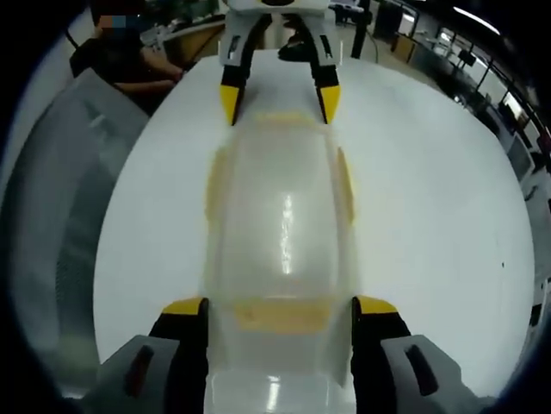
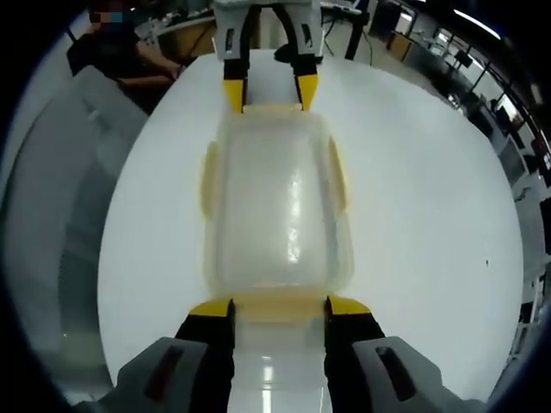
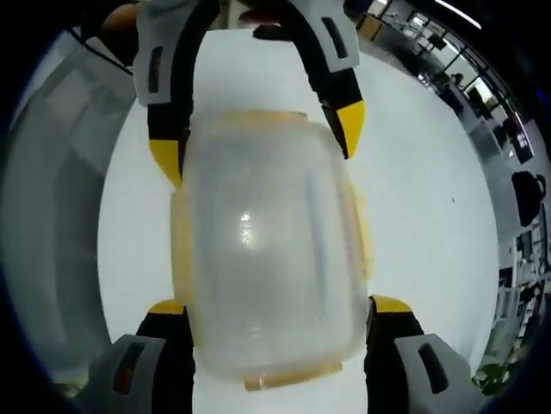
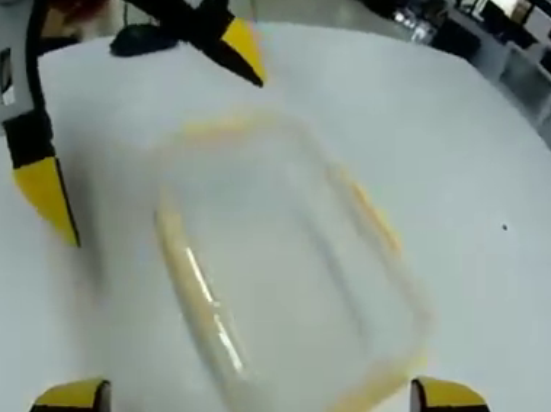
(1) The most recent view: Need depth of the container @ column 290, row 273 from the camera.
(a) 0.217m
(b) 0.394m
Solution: a
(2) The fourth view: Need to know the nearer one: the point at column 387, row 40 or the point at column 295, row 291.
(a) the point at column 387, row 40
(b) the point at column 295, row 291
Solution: b
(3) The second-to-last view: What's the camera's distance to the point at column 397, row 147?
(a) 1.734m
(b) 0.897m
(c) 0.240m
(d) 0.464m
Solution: c
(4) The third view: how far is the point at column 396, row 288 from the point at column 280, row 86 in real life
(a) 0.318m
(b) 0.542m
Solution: a
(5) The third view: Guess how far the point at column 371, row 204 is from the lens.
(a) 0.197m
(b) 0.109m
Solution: a
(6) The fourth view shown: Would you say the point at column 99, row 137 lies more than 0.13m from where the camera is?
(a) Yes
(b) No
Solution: a
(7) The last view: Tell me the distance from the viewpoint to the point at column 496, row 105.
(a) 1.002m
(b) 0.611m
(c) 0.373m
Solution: b
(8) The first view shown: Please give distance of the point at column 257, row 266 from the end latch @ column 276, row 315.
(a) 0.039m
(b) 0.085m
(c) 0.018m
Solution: a
